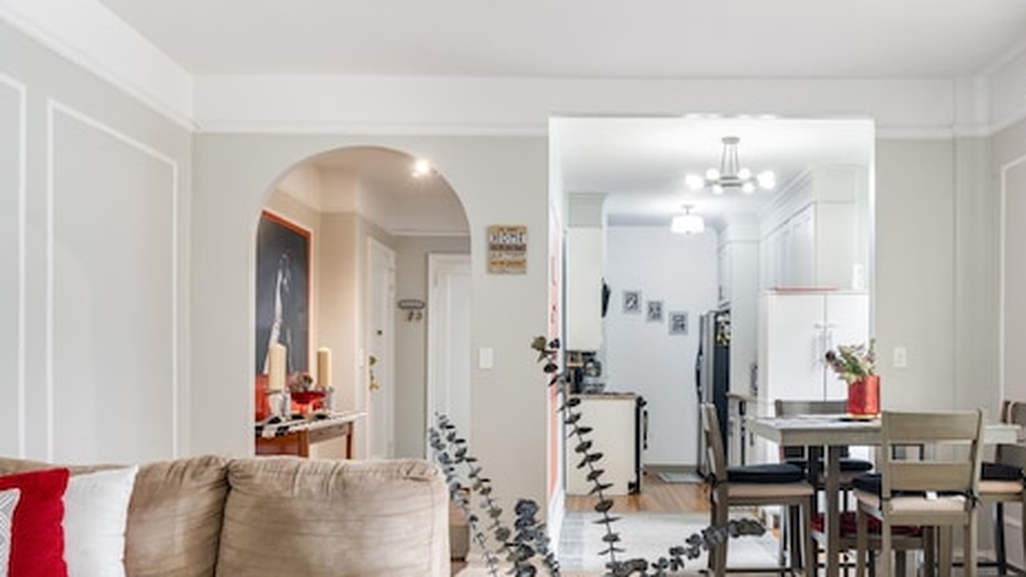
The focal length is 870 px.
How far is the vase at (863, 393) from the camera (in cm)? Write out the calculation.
Edge pixels: (863, 375), (863, 417)
Real size: about 19.3 cm
Size in the image = 417 - 375 = 42 px
Distance = focal length * real size / size in the image = 870 * 19.3 / 42 = 399.8 cm
